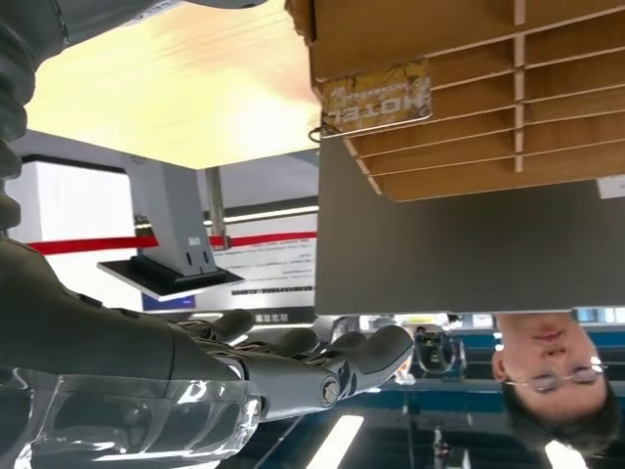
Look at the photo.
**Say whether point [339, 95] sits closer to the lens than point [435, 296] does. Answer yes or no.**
yes

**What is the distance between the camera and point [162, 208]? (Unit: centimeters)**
156.3 cm or so.

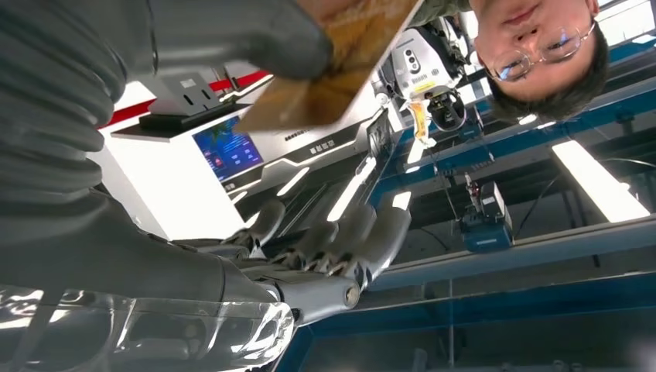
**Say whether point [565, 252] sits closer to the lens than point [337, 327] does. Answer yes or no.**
yes

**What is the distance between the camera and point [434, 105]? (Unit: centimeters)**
207.2 cm or so.

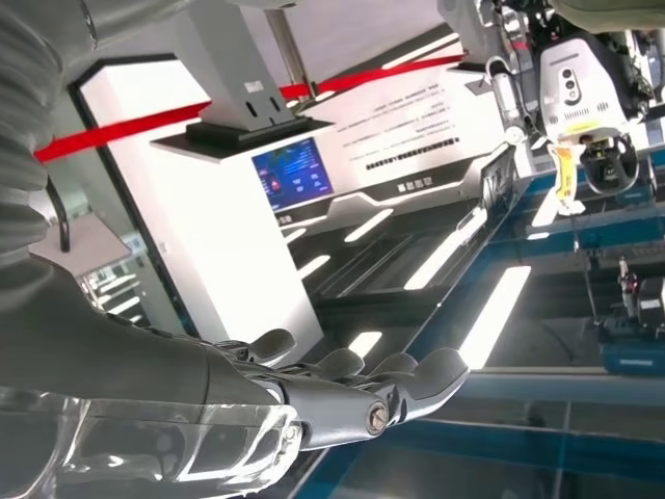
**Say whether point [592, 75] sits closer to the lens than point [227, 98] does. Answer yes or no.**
no

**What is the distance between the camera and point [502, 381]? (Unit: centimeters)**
243.5 cm or so.

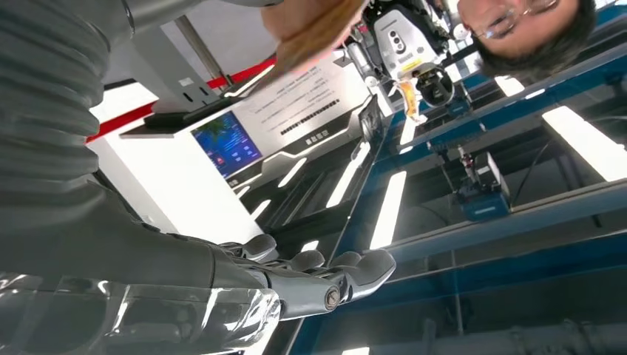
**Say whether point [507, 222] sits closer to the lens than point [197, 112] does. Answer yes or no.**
no

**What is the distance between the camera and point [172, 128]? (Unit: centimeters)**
127.6 cm or so.

